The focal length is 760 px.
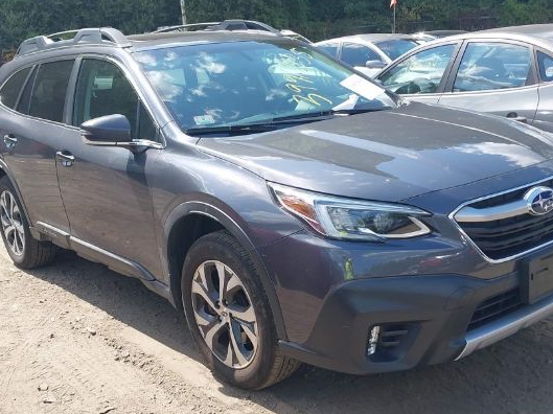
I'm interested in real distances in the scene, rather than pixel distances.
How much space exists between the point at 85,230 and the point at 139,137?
0.96m

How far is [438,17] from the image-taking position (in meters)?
35.1

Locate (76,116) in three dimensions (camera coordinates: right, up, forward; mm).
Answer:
(-1348, 610, 5112)

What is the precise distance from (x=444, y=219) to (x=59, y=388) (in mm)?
2363

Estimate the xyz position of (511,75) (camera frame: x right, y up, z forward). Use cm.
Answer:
(194, 108, 633)

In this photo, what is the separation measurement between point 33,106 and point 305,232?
3.17 meters

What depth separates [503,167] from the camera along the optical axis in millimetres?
3595

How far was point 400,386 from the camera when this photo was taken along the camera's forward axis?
3878 millimetres

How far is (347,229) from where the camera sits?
3.29 m

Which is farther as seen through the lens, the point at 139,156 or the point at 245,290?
the point at 139,156

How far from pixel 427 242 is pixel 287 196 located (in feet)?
2.14

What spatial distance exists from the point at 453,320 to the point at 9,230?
439cm

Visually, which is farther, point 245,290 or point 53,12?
point 53,12

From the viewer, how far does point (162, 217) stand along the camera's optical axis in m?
4.14

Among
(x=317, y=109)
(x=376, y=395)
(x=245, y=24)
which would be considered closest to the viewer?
(x=376, y=395)

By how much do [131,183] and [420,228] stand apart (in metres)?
1.85

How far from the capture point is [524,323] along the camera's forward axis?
135 inches

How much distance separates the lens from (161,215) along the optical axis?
163 inches

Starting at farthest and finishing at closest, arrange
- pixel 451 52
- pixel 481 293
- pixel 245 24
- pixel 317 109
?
pixel 451 52 → pixel 245 24 → pixel 317 109 → pixel 481 293

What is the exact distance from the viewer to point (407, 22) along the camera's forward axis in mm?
31949

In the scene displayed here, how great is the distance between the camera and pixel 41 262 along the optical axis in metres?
6.27

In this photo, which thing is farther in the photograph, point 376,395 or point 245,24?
point 245,24

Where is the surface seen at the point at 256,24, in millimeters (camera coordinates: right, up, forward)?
(-151, 1380, 5767)
